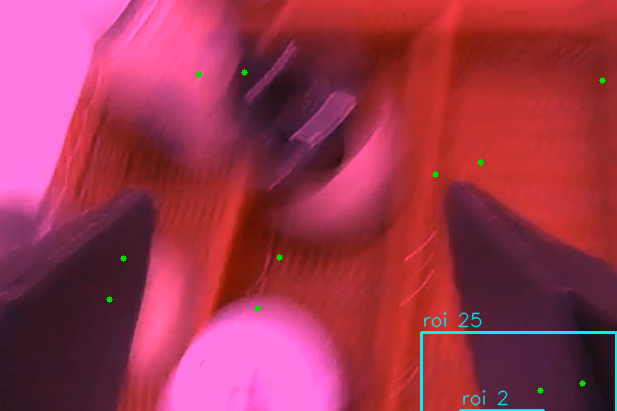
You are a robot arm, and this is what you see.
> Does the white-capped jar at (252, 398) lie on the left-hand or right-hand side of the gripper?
Left.
